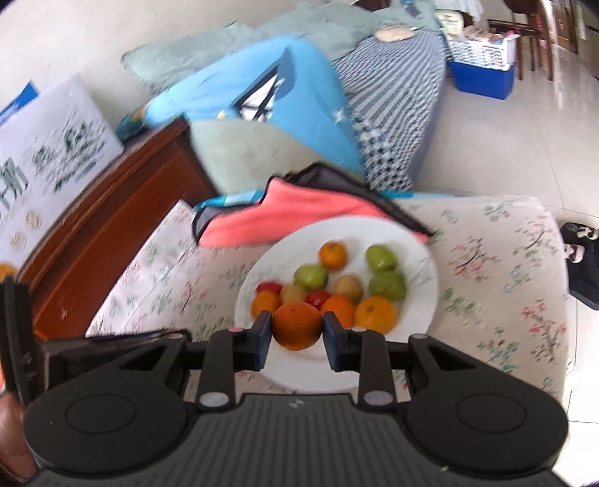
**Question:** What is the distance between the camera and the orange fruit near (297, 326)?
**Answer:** Approx. 129 mm

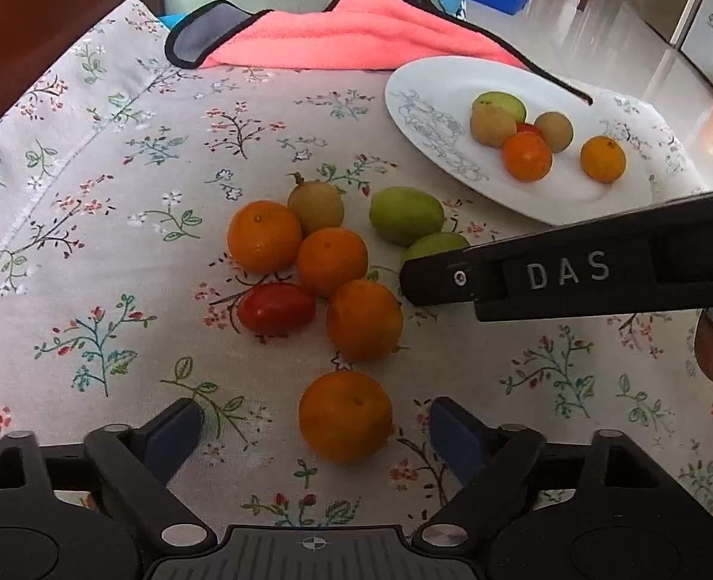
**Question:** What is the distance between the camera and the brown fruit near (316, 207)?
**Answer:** Approx. 199 mm

